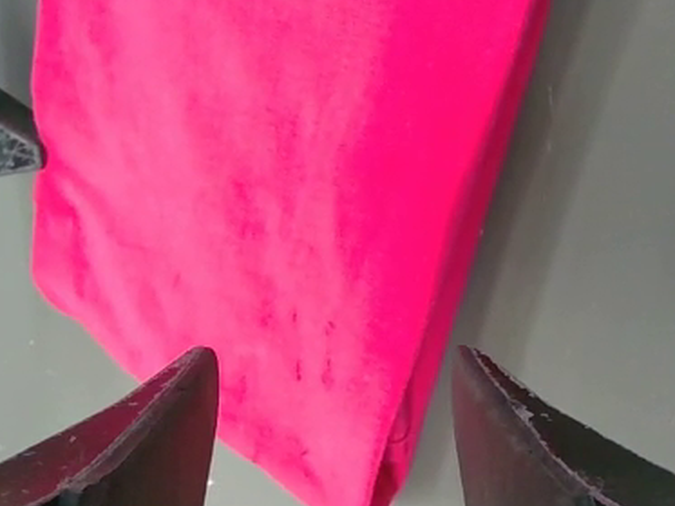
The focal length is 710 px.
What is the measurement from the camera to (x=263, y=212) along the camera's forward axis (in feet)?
0.768

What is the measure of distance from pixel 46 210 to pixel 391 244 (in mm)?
186

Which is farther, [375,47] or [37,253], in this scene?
[37,253]

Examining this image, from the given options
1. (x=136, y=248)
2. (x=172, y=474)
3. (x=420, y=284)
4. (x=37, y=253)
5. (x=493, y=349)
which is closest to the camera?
(x=172, y=474)

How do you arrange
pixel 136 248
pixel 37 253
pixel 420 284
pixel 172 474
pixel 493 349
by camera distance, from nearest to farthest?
pixel 172 474 < pixel 420 284 < pixel 493 349 < pixel 136 248 < pixel 37 253

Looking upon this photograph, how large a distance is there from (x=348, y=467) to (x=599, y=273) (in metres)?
0.098

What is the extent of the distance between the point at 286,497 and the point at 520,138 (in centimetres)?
17.7

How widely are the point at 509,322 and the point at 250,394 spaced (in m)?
0.093

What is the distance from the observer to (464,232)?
201 millimetres

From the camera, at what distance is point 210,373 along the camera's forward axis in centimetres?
13.9

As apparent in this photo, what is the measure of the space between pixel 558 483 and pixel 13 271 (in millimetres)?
384

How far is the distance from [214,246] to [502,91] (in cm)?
11.6

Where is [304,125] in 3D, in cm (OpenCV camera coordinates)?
(-1.0, -3.9, 21.9)

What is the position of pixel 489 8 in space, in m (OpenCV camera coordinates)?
(0.039, -0.062, 0.180)

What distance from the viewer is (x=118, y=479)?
0.083 metres

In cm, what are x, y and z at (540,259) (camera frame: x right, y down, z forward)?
(6.1, 0.2, 21.1)

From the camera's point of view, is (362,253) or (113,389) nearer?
(362,253)

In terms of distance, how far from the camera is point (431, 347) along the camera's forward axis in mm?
211

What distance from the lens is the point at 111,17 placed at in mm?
274

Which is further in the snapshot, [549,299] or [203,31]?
[203,31]

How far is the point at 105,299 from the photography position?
0.297 metres

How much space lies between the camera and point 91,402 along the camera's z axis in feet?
1.224

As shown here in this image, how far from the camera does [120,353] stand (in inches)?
11.58
